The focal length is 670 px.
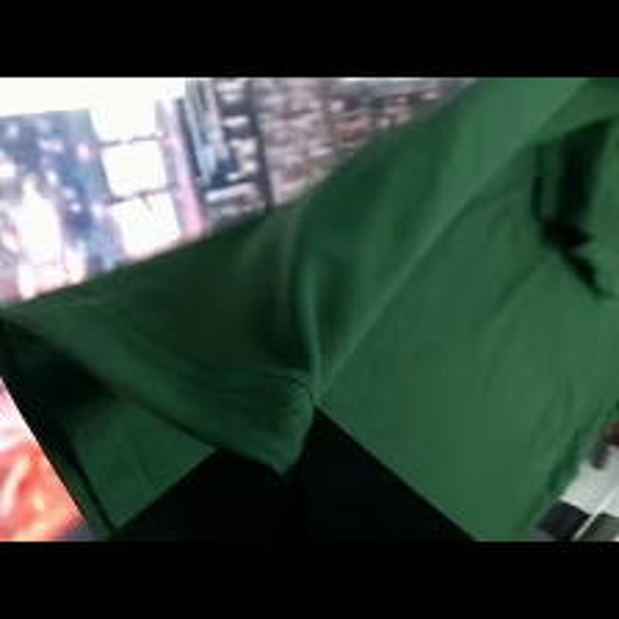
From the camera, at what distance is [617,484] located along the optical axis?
2.156ft
